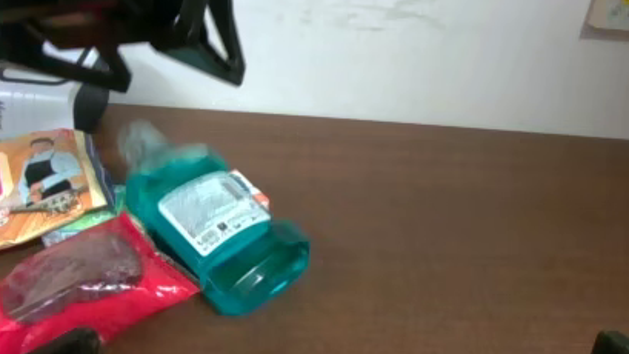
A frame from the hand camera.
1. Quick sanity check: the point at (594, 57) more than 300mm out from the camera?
Yep.
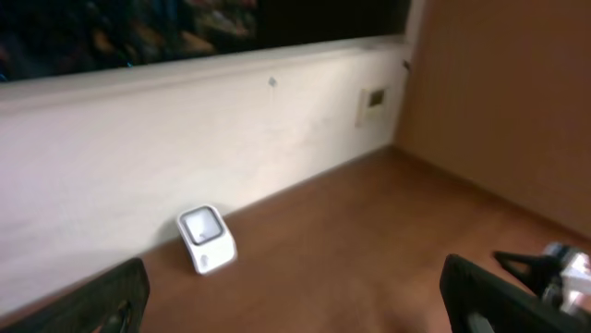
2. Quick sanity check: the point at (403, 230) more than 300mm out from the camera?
Yep.
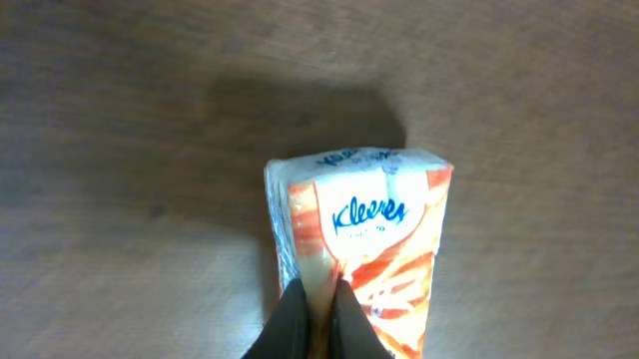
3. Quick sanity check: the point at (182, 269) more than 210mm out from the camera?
Nope.
